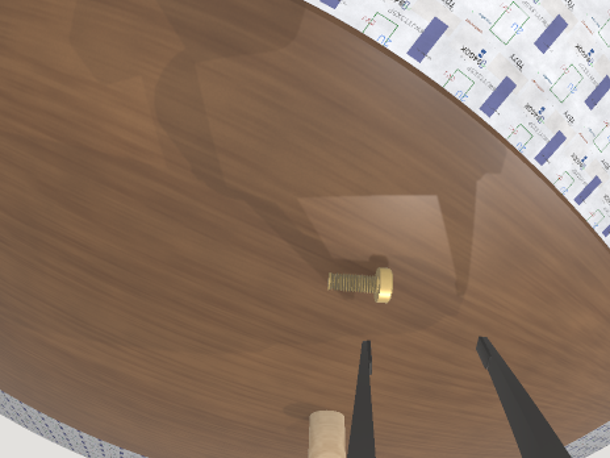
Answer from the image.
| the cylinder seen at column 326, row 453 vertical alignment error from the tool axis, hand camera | Down: 11cm. |
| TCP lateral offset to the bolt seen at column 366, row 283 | Left: 3cm. |
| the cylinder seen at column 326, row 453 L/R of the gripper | Left. |
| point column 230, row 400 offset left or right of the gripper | Left: 12cm. |
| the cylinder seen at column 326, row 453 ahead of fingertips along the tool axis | 2cm. |
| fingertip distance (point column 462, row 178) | 7cm. |
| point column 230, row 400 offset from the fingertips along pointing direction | 5cm. |
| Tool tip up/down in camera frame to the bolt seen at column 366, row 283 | Up. |
